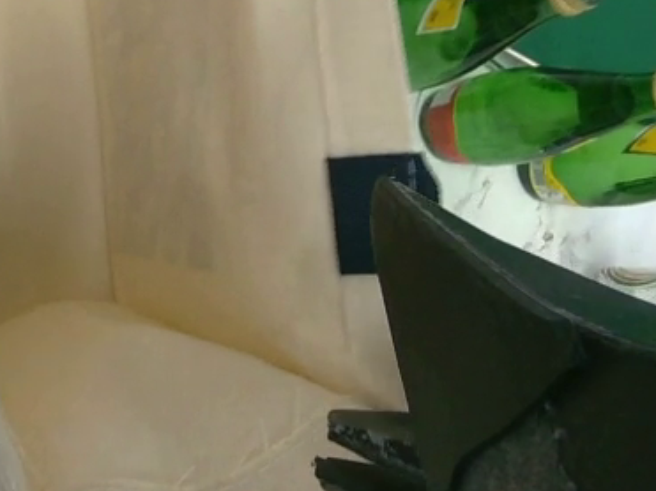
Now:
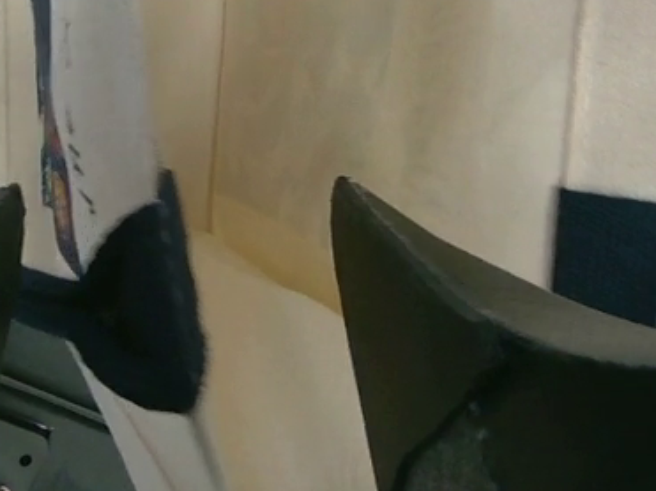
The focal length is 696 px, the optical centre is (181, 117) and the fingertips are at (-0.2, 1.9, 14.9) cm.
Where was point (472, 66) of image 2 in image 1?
[257, 78]
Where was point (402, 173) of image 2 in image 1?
[229, 185]
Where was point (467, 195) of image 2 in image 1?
[269, 186]
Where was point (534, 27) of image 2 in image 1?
[289, 36]
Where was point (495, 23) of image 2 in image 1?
[264, 41]
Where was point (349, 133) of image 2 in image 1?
[192, 165]
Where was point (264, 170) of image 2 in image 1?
[143, 220]
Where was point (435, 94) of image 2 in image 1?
[237, 111]
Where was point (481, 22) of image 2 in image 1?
[257, 41]
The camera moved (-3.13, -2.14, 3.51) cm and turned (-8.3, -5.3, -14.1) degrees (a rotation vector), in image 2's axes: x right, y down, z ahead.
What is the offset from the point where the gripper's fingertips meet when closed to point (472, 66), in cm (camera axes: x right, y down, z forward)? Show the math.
Same point in image 1: (257, 78)
Lens distortion: small
Without the rotation = (257, 78) rotated by (8.3, 5.3, 14.1) degrees = (344, 3)
Shift in x = 344 - 472 = -128 px
Pixels from centre = 344 - 181 = 163 px
Depth = (focal length * move right - pixels from centre * move ahead) / shift = (696 * (-3.13) - 163 * 3.51) / (-128) = (-2178.48 - 572.13) / (-128) = -2750.61 / (-128) = 21.5 cm
Right of the camera = (x - centre x) * depth / focal length = (472 - 181) * 21.5 / 696 = 9.0 cm
Down from the camera = (y - centre y) * depth / focal length = (66 - 117) * 21.5 / 696 = -1.6 cm
Offset = (right, down, depth) - fingertips = (9.0, -1.6, 21.5) - (-0.2, 1.9, 14.9) = (9.2, -3.5, 6.6) cm
If I closed now, would that point be between the fingertips? no
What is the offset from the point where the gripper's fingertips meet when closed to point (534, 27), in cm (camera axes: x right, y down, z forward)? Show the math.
Same point in image 1: (289, 36)
Lens distortion: small
Without the rotation = (289, 36) rotated by (8.3, 5.3, 14.1) degrees = (389, -32)
Shift in x = 389 - 534 = -145 px
Pixels from centre = 389 - 181 = 208 px
Depth = (focal length * move right - pixels from centre * move ahead) / shift = (696 * (-3.13) - 208 * 3.51) / (-145) = (-2178.48 - 730.08) / (-145) = -2908.56 / (-145) = 20.1 cm
Right of the camera = (x - centre x) * depth / focal length = (534 - 181) * 20.1 / 696 = 10.2 cm
Down from the camera = (y - centre y) * depth / focal length = (27 - 117) * 20.1 / 696 = -2.6 cm
Offset = (right, down, depth) - fingertips = (10.2, -2.6, 20.1) - (-0.2, 1.9, 14.9) = (10.4, -4.5, 5.2) cm
If I closed now, would that point be between the fingertips? no
